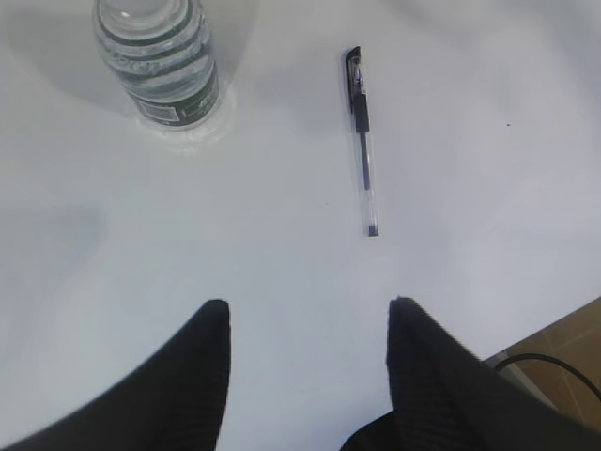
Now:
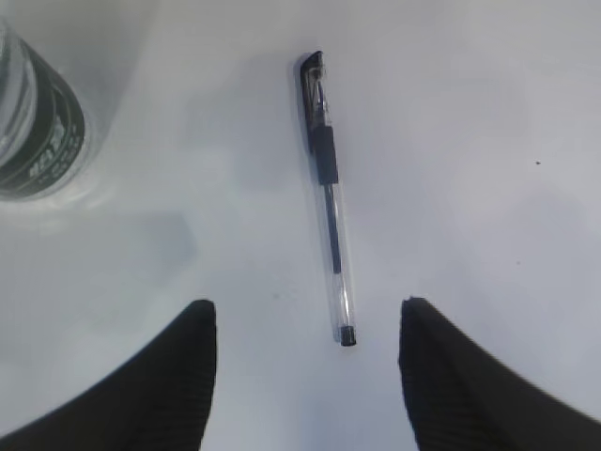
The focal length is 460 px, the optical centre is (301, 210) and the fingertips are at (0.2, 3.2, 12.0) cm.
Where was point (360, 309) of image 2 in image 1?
[382, 214]
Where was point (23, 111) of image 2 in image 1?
[206, 71]
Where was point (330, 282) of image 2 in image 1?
[361, 195]
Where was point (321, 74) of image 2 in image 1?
[359, 61]
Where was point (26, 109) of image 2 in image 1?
[207, 71]
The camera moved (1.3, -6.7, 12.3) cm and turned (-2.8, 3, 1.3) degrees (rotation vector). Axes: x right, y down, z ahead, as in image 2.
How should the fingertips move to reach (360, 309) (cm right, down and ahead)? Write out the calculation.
Match in image 1: (382, 214)
Lens distortion: small
Corrected for the turn = (382, 214) rotated by (2.8, -3, -1.3) degrees = (357, 190)
Shift in y = 190 - 309 = -119 px
Pixels from centre = 190 - 210 = -20 px
Depth = (focal length * move down - pixels from centre * move ahead) / shift = (460 * (-6.7) - (-20) * 12.3) / (-119) = (-3082 - (-246)) / (-119) = -2836 / (-119) = 23.8 cm
Right of the camera = (x - centre x) * depth / focal length = (360 - 301) * 23.8 / 460 = 3.1 cm
Down from the camera = (y - centre y) * depth / focal length = (309 - 210) * 23.8 / 460 = 5.1 cm
From the fingertips = (right, down, depth) - fingertips = (3.1, 5.1, 23.8) - (0.2, 3.2, 12.0) = (2.9, 1.9, 11.8) cm
If I closed now, would that point be between the fingertips? no
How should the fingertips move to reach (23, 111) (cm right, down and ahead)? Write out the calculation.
Match in image 1: (206, 71)
Lens distortion: small
Corrected for the turn = (206, 71) rotated by (2.8, -3, -1.3) degrees = (175, 47)
Shift in x = 175 - 23 = 152 px
Pixels from centre = 175 - 301 = -126 px
Depth = (focal length * move right - pixels from centre * move ahead) / shift = (460 * 1.3 - (-126) * 12.3) / 152 = (598 - (-1549.8)) / 152 = 2147.8 / 152 = 14.1 cm
Right of the camera = (x - centre x) * depth / focal length = (23 - 301) * 14.1 / 460 = -8.5 cm
Down from the camera = (y - centre y) * depth / focal length = (111 - 210) * 14.1 / 460 = -3.0 cm
From the fingertips = (right, down, depth) - fingertips = (-8.5, -3.0, 14.1) - (0.2, 3.2, 12.0) = (-8.7, -6.2, 2.1) cm
If I closed now, would that point be between the fingertips? no
